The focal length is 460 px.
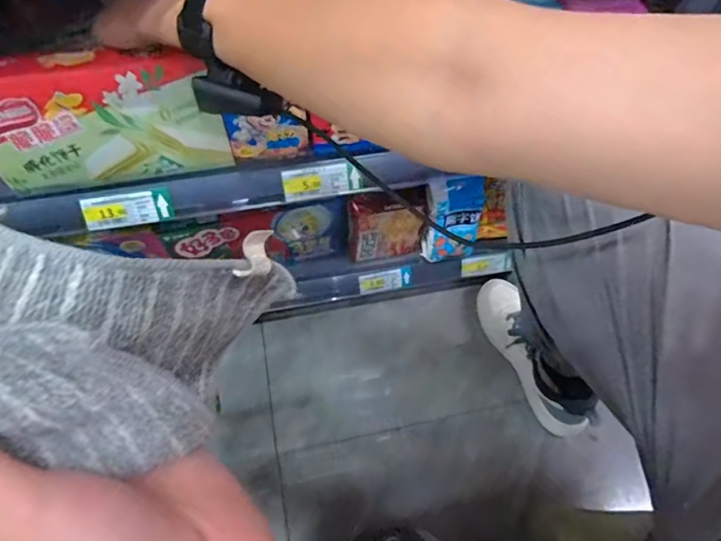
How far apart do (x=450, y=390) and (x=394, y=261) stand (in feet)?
0.823

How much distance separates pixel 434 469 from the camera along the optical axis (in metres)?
0.738

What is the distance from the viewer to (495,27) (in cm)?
22.1

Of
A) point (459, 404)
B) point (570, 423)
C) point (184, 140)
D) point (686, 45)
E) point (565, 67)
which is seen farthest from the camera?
point (459, 404)

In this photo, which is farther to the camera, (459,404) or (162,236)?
(459,404)

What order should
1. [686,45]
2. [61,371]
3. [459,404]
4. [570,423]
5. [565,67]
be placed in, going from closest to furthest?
[61,371]
[686,45]
[565,67]
[570,423]
[459,404]

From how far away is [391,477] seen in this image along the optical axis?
0.723 metres

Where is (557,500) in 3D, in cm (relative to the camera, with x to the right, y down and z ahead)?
(30.5, 35.7, 70.8)

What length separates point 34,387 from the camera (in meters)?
0.141

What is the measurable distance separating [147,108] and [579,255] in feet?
1.384

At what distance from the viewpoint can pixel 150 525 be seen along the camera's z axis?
0.155 metres

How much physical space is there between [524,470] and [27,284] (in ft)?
2.518

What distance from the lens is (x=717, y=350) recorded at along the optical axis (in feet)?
1.197

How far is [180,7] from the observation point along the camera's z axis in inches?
13.24

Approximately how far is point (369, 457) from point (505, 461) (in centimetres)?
22.3

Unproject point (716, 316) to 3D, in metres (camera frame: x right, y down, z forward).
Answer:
(0.280, 0.036, 0.359)

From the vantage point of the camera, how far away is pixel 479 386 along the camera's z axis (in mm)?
812

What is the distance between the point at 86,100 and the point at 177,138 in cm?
8.4

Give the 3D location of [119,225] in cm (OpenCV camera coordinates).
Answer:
(-27.3, -5.0, 52.1)

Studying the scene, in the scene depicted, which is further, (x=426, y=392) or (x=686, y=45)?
(x=426, y=392)

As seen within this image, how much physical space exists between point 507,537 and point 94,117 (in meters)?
0.755

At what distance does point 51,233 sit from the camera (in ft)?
1.647

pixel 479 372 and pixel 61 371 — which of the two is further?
pixel 479 372
